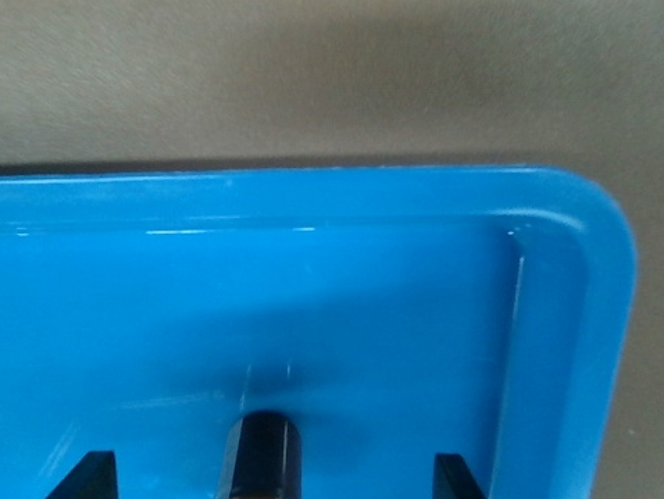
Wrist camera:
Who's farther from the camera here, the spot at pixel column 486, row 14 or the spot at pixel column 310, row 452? spot at pixel column 310, row 452
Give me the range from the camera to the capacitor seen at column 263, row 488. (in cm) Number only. 17.0
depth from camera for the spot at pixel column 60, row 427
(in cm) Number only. 20.6
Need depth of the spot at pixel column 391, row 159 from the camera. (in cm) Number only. 18.3
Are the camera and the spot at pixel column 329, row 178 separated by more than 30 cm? No
